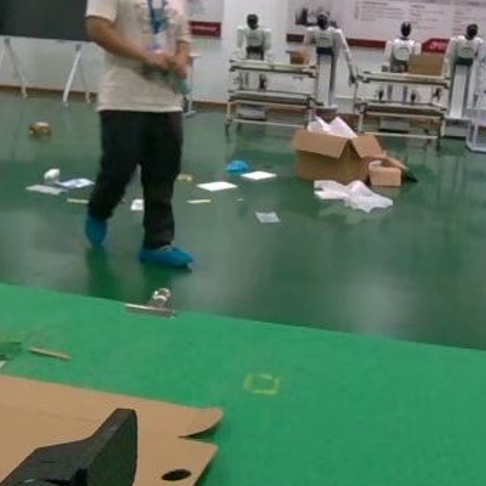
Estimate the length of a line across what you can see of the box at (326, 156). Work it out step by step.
Actual span ≈ 59.3 cm
Edges: (298, 154), (370, 160)
Span in pixels = √((370 - 298)² + (160 - 154)²) = 72 px
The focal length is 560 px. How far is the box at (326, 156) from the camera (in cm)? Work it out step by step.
Depth = focal length × actual span / span in pixels = 560 × 59.3 / 72 = 461.2 cm
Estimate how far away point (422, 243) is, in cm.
341.4
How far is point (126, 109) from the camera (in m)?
2.417
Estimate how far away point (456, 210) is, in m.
4.053
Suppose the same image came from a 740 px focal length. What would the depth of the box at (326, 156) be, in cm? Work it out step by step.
Depth = focal length × actual span / span in pixels = 740 × 59.3 / 72 = 609.5 cm
